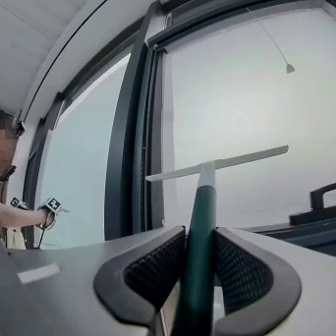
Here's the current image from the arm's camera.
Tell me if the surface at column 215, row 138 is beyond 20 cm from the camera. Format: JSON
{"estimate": true}

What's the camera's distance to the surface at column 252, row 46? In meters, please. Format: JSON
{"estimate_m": 0.358}

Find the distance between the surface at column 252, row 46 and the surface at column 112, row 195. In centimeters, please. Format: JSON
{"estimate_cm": 64.5}

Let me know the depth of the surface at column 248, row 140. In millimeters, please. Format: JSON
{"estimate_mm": 323}

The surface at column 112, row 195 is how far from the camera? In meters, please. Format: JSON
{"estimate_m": 0.399}

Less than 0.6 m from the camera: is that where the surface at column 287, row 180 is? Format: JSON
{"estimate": true}

